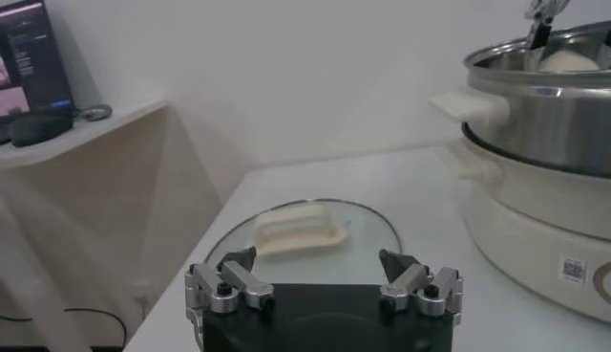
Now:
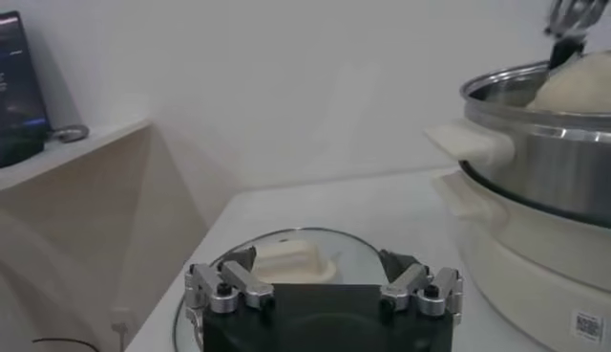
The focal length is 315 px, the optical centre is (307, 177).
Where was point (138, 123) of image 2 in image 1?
[157, 104]
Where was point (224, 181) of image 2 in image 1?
[238, 159]
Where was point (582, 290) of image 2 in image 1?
[569, 237]
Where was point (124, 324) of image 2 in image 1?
[145, 298]
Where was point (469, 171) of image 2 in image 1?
[469, 135]
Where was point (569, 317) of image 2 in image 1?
[557, 263]
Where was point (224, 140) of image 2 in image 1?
[238, 119]
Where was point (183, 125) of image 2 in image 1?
[199, 105]
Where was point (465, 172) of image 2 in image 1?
[466, 137]
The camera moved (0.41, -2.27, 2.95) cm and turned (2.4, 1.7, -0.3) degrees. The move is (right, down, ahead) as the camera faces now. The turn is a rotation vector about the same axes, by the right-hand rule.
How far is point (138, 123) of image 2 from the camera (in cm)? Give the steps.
Match in image 1: (157, 104)
Lens distortion: small
With the camera's turn undone = (157, 104) rotated by (-2.4, -1.7, 0.3) degrees = (147, 116)
Disparity in x = 147 - 138 = 9 px, too small to triangulate
Depth ≈ 68.0 cm
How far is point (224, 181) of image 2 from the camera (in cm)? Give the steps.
Match in image 1: (238, 159)
Lens distortion: small
With the camera's turn undone = (238, 159) rotated by (-2.4, -1.7, 0.3) degrees = (228, 172)
Disparity in y = 172 - 181 = -9 px, too small to triangulate
Depth ≈ 74.8 cm
